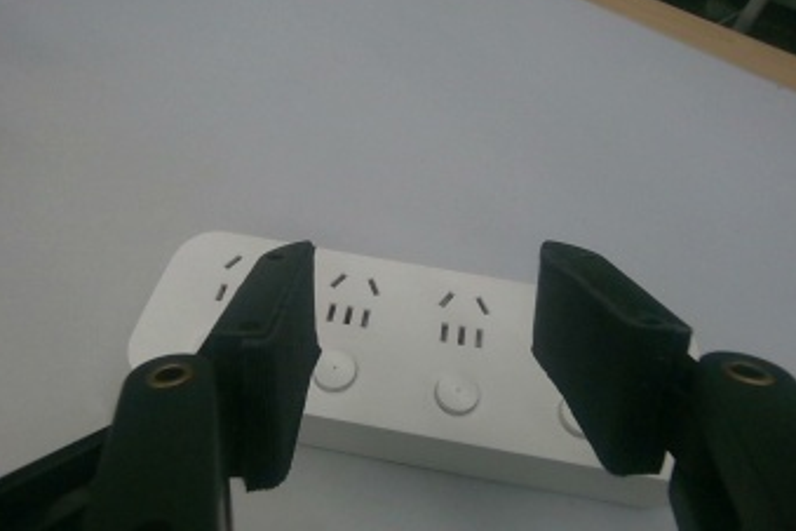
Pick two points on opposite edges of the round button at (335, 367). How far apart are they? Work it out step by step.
Real size ≈ 1.3 cm
Edge pixels: (335, 351), (335, 391)
Size in pixels = 391 - 351 = 40 px
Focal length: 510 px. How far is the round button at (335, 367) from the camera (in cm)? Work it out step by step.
Distance = focal length × real size / size in pixels = 510 × 1.3 / 40 = 16.6 cm
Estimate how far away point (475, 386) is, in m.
0.171
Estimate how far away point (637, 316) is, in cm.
7.4
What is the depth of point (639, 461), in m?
0.077
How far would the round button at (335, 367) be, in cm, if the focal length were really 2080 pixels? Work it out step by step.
Distance = focal length × real size / size in pixels = 2080 × 1.3 / 40 = 67.6 cm
